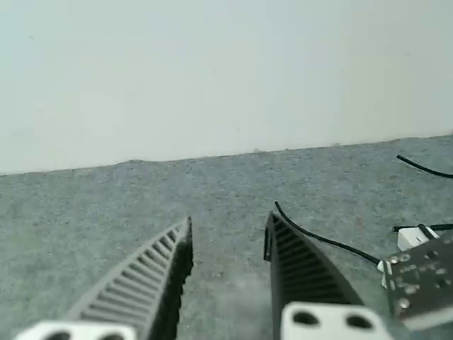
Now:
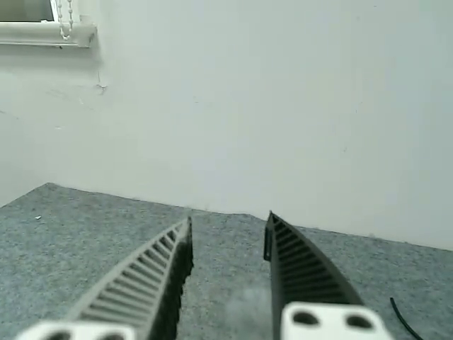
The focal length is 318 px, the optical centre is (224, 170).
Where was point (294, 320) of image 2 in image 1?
on the gripper
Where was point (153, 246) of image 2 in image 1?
on the gripper
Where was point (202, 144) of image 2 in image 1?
[58, 94]
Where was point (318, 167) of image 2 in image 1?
[193, 95]
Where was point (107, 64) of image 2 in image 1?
out of view
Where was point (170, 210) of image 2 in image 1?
[46, 176]
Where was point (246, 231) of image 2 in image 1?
[135, 178]
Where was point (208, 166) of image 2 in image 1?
[75, 118]
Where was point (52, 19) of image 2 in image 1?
out of view
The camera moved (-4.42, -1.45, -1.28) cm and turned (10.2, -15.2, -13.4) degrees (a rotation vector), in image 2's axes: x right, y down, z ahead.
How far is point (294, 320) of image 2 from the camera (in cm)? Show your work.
Match in image 1: it moves with the camera, so can't triangulate
Depth by eye ~ 7.4 cm
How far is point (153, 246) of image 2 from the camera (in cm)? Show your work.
Match in image 1: it moves with the camera, so can't triangulate
Depth by eye ~ 10.6 cm
